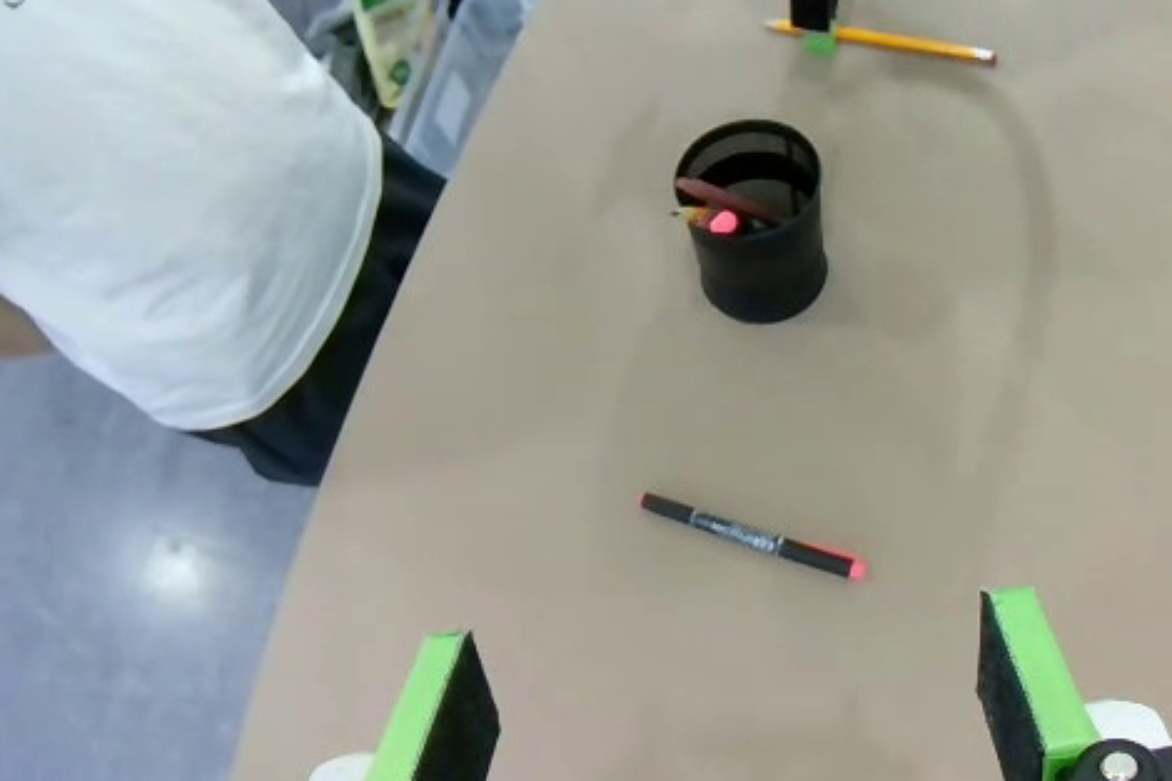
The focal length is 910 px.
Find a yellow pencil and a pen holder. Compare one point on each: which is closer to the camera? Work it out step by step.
Yellow pencil: at (896, 41), depth ≈ 64.7 cm
Pen holder: at (761, 270), depth ≈ 51.4 cm
Depths: 51.4 < 64.7
Closer to the camera: pen holder
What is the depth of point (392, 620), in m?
0.521
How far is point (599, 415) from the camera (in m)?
0.560
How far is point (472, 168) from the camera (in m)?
0.656
